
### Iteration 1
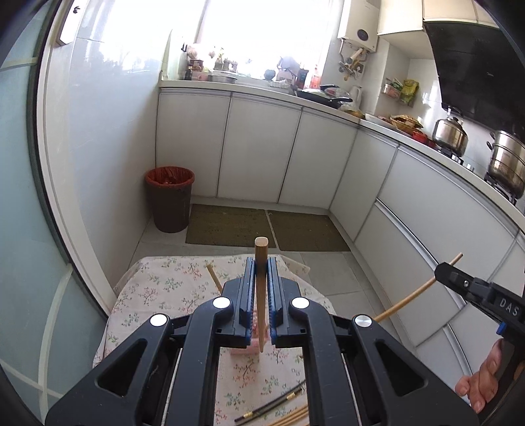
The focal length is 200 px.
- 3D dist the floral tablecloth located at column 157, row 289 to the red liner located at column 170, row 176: 74.5 centimetres

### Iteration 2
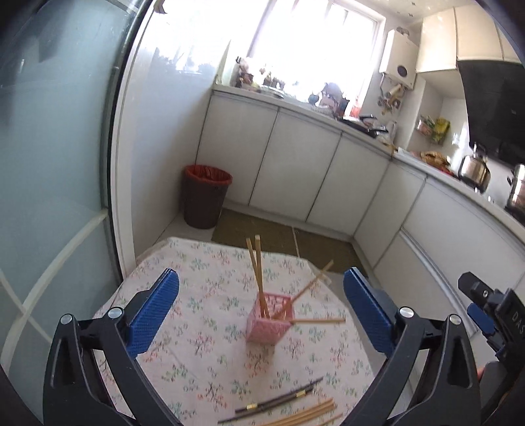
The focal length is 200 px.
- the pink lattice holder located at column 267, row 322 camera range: 32.5 centimetres

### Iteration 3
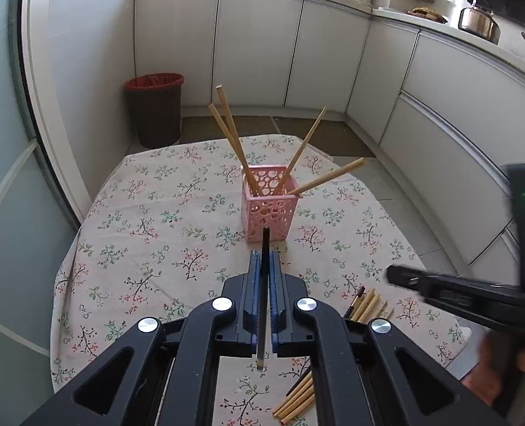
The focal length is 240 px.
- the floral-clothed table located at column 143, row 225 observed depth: 37.5 centimetres
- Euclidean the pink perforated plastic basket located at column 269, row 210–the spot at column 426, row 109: 85.6 centimetres

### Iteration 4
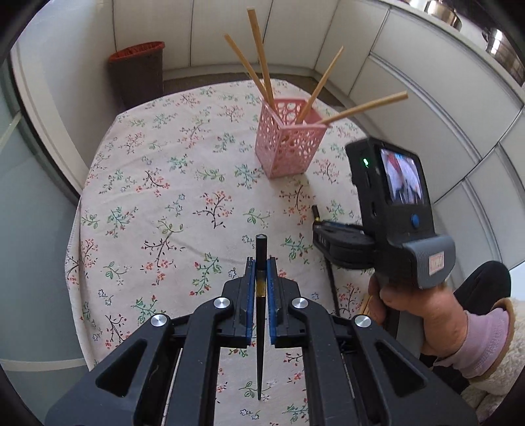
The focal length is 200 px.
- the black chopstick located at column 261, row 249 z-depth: 11.9 centimetres
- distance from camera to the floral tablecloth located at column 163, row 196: 25.7 centimetres
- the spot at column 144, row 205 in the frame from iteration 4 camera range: 24.4 centimetres
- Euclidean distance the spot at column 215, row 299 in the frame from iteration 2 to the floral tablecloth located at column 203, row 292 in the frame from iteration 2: 3.3 centimetres
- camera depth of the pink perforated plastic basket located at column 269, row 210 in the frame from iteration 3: 33.2 centimetres
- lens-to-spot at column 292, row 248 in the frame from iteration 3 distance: 38.3 centimetres
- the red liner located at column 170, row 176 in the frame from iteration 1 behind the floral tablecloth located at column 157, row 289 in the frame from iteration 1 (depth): 57.2 centimetres
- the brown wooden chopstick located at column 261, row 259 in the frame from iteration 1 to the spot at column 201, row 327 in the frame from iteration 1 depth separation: 5.1 centimetres
